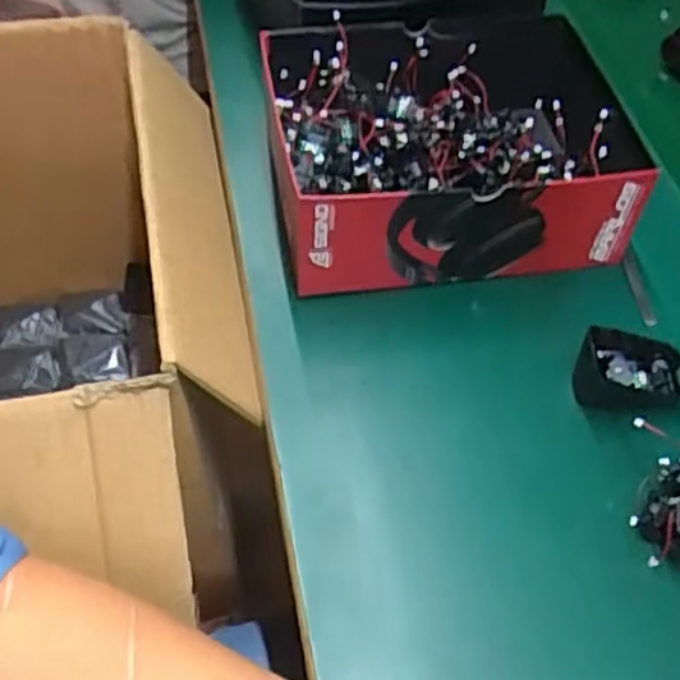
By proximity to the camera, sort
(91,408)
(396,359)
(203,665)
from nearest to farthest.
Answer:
1. (203,665)
2. (91,408)
3. (396,359)

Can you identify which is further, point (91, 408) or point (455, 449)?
point (455, 449)

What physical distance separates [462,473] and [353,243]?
16.5 cm

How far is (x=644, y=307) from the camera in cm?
56.2

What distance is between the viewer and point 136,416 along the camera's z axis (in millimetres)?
468

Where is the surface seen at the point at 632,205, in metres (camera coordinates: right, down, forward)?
(0.193, -0.089, 0.540)

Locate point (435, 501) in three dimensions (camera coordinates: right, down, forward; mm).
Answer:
(60, 101, 505)

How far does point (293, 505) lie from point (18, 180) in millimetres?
435

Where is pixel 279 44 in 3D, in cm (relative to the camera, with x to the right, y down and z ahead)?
(-4.4, -21.6, 60.7)

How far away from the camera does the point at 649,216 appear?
566 mm

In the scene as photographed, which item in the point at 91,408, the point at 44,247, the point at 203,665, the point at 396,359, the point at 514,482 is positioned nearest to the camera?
the point at 203,665

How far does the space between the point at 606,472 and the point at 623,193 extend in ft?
0.59

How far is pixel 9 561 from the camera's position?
1.267 ft

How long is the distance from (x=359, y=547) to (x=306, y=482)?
0.05 m

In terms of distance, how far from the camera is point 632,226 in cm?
55.7

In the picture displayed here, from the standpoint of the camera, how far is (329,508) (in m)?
0.50

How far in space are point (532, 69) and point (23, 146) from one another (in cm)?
42.8

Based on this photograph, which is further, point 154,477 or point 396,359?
point 396,359

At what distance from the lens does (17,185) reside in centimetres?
74.8

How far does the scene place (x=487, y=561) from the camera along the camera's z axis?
1.558ft

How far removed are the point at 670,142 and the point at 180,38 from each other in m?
0.55

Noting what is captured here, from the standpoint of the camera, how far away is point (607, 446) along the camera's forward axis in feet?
1.65

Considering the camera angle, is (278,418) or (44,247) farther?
(44,247)
